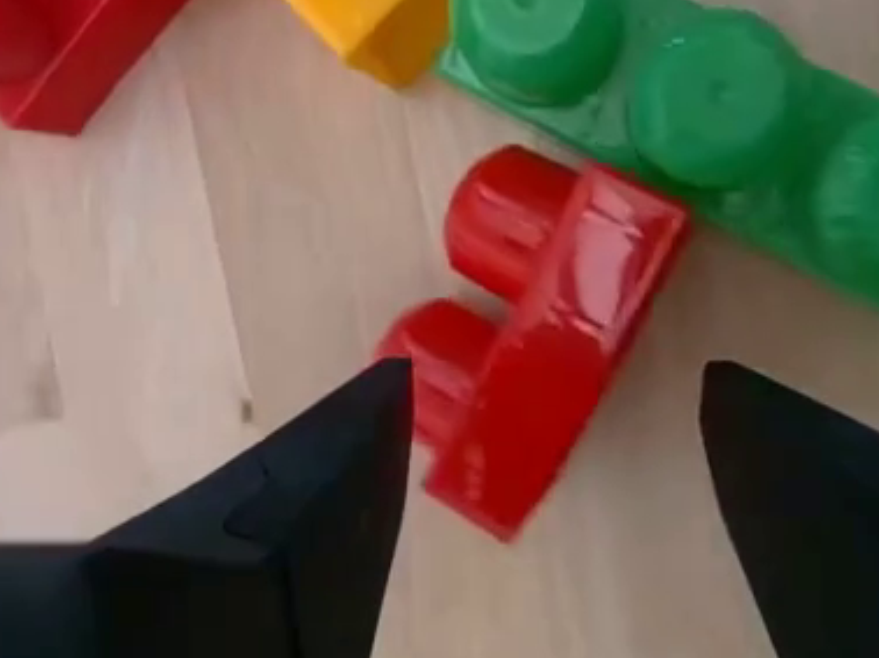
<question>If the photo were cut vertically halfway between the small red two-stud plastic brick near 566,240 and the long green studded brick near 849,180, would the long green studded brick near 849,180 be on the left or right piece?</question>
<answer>Right.</answer>
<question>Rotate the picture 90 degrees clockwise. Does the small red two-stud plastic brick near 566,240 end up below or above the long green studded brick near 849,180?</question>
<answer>Above.</answer>
